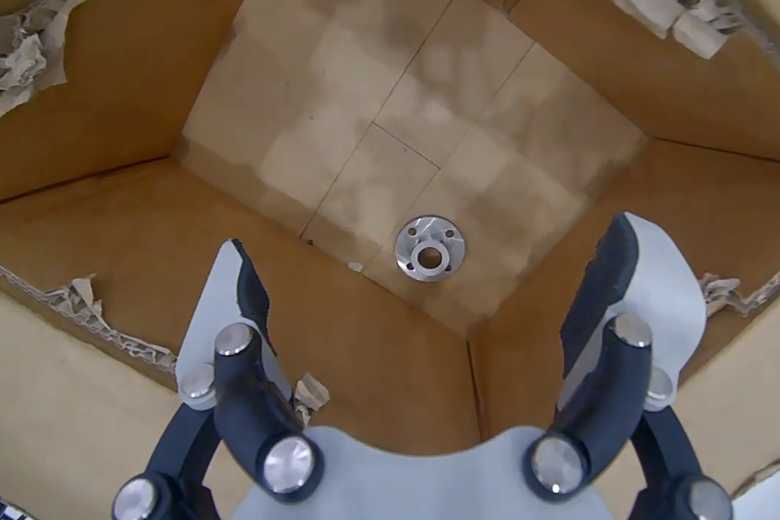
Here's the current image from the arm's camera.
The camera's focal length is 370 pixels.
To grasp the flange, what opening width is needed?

Approx. 5.7 cm.

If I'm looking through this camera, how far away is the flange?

Approx. 29.5 cm.

